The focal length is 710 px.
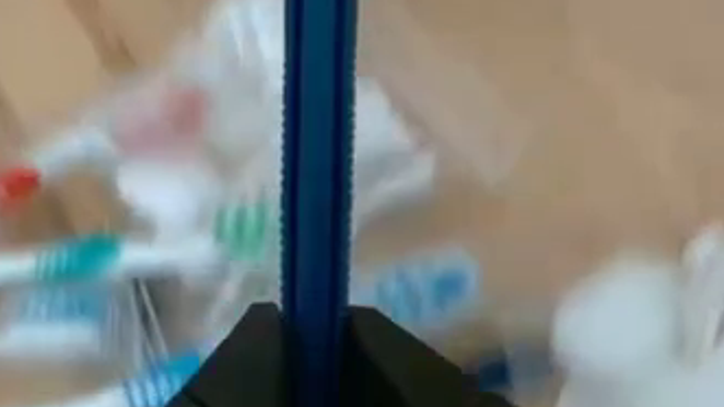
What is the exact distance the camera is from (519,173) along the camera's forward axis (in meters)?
0.195

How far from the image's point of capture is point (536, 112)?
0.647 ft

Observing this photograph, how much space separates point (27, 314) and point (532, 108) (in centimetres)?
16.1

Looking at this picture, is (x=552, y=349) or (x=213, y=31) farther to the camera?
(x=213, y=31)

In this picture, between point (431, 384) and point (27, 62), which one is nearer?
point (431, 384)

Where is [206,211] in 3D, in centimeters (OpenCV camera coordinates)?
(-4.4, 0.2, 19.8)

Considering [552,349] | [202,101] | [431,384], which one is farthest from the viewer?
[202,101]

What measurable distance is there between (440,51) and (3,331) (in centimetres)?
15.8

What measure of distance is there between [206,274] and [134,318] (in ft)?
0.103

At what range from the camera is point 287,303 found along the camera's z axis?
0.323ft

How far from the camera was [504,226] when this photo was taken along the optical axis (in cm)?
19.4

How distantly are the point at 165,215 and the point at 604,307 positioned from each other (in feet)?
0.381

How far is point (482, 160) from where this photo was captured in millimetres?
198

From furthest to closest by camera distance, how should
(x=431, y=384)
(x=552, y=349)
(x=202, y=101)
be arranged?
(x=202, y=101), (x=552, y=349), (x=431, y=384)

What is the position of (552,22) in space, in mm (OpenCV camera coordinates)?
(50, -48, 200)

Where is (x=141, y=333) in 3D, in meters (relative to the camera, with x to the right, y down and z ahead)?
(-0.067, 0.040, 0.207)

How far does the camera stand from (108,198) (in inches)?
8.82

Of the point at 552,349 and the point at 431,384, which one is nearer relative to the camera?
the point at 431,384

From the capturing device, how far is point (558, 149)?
0.637ft

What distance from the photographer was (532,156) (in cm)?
19.5

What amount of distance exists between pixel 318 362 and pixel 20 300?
0.493ft

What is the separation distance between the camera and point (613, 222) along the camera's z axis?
7.41 inches
